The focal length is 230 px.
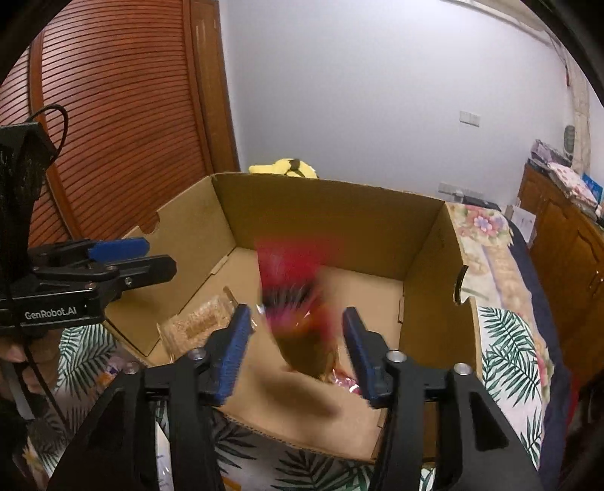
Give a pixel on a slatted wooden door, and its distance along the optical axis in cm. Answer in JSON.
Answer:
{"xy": [124, 125], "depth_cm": 55.2}

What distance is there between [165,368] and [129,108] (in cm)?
89.9

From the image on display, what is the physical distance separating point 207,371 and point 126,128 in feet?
2.89

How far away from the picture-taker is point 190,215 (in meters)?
0.28

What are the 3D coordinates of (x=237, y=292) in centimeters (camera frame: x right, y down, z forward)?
(-7.7, 5.6, 29.7)

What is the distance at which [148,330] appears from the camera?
0.736 feet

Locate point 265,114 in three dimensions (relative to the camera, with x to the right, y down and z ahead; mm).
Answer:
(-251, -1156, 1724)

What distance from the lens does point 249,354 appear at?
22.4cm

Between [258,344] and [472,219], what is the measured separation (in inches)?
41.90

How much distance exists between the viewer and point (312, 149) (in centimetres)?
180.2

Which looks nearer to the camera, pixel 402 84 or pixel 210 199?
pixel 210 199

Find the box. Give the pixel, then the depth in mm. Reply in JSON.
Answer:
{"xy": [332, 227], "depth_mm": 283}

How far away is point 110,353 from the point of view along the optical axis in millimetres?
214

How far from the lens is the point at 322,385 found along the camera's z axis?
0.19m

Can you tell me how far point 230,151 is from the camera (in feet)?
6.20

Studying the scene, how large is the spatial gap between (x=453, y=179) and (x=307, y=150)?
1242 millimetres

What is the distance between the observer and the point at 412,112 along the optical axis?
130.8 cm

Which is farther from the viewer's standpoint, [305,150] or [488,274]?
[305,150]

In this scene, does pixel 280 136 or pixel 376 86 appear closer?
pixel 376 86
